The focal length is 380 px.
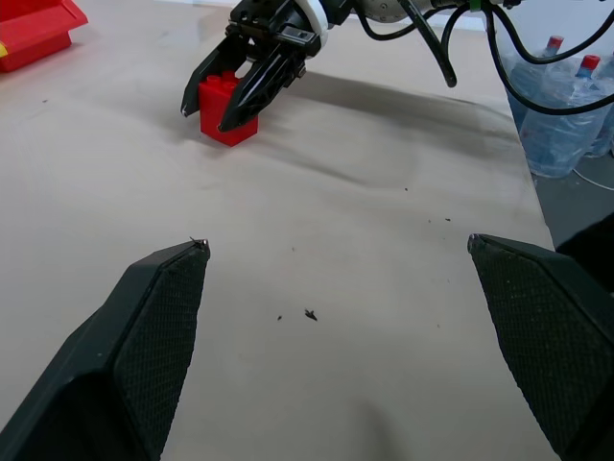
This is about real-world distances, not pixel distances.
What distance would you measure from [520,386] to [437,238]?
142 mm

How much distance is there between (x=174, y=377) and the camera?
76 mm

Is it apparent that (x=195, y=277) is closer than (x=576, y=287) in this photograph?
No

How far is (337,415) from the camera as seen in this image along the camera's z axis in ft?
0.447

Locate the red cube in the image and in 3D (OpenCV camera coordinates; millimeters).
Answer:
(213, 111), at (-66, -85, 268)

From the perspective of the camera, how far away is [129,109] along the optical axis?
305 millimetres

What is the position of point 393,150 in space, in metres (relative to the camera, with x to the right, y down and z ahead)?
(0.065, -0.061, 0.282)

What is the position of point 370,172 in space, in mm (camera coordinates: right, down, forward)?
(43, -40, 258)

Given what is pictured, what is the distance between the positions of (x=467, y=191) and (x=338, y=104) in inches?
5.68

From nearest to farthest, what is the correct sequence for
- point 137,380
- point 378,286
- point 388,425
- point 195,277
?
1. point 137,380
2. point 195,277
3. point 388,425
4. point 378,286

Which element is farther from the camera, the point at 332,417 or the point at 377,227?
the point at 377,227

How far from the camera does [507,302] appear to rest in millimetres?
85

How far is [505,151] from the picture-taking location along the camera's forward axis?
29.6 centimetres

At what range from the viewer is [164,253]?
3.55 inches

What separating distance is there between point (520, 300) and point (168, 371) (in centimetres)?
7.4

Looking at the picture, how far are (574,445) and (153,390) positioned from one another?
7.4 cm

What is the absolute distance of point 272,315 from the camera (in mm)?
168

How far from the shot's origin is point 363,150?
0.279 meters
